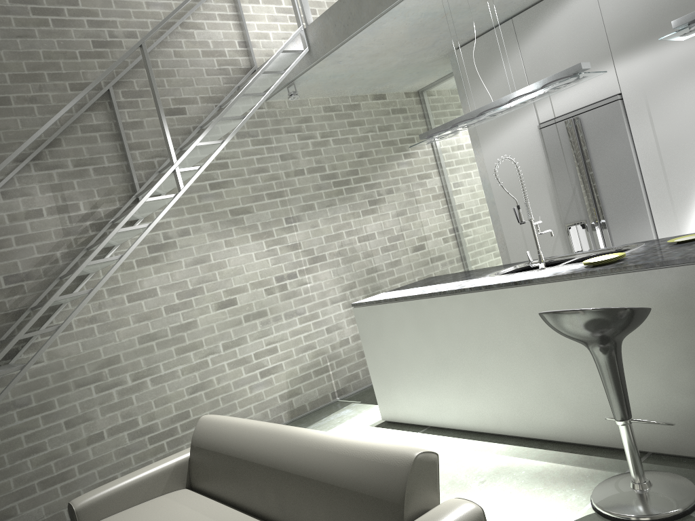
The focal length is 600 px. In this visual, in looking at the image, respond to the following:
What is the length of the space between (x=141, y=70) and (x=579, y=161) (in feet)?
12.4

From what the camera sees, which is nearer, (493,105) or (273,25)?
(493,105)

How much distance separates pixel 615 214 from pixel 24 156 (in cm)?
462

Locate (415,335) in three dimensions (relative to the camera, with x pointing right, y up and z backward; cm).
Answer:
(48, -53, -424)

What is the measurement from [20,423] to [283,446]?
2711mm

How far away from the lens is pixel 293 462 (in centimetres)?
243

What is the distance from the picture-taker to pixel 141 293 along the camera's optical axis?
4.89 meters

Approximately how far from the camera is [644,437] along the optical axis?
10.0ft

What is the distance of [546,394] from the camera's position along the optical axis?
3.47m

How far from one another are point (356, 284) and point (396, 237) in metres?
0.79

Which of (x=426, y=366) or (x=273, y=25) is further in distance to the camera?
(x=273, y=25)

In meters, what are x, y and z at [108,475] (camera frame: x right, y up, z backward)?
(-1.81, -1.63, -4.56)

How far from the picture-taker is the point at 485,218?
676cm

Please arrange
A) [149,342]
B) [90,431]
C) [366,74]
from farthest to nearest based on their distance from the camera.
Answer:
[366,74]
[149,342]
[90,431]

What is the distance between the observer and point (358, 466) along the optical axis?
6.92 feet

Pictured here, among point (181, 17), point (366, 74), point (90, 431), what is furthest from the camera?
point (366, 74)

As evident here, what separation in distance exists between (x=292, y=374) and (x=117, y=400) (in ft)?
5.21

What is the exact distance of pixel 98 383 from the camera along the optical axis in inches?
181

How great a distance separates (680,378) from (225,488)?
87.7 inches

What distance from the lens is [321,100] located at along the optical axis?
6.26 meters

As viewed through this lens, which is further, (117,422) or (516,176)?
(516,176)

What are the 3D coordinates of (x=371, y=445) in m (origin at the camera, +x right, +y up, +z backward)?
(0.09, -0.65, -2.13)

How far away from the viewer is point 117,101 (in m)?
5.00
